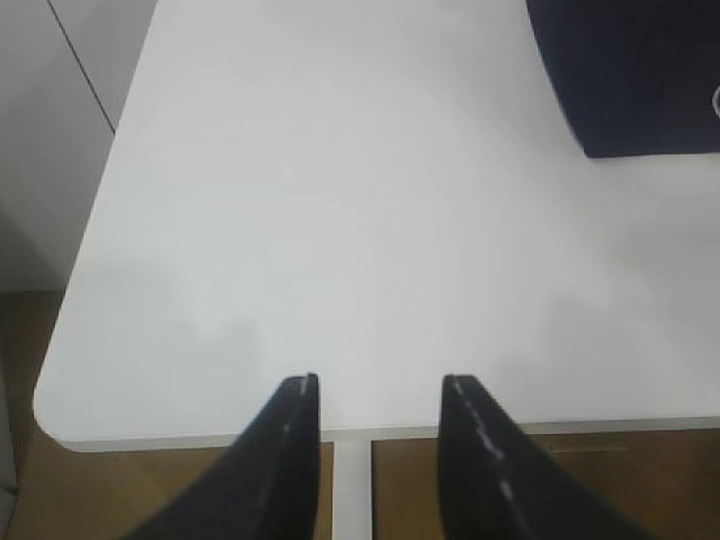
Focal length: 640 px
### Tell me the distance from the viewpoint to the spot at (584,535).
approx. 0.071 m

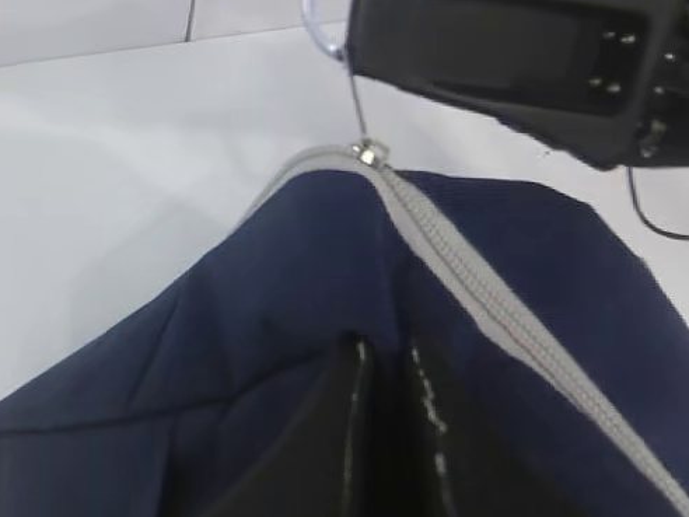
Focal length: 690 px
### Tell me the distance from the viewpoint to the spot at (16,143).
approx. 0.429 m

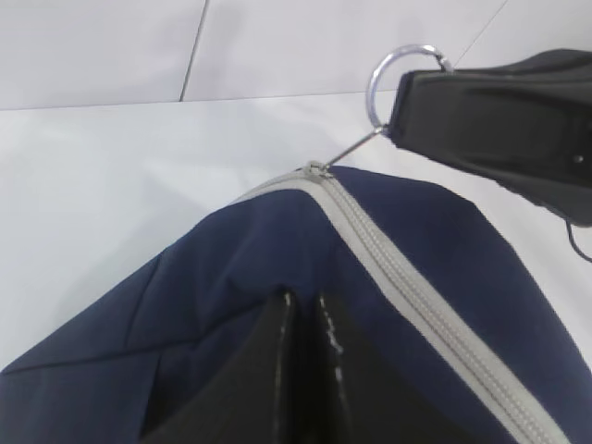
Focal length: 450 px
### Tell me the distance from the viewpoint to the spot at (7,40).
approx. 0.327 m

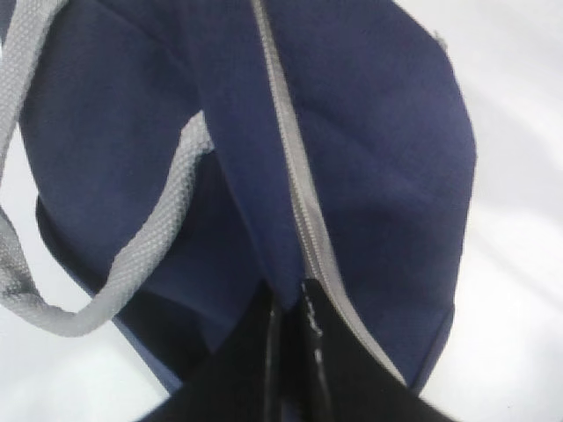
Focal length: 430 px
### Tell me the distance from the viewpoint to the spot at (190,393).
approx. 0.067 m

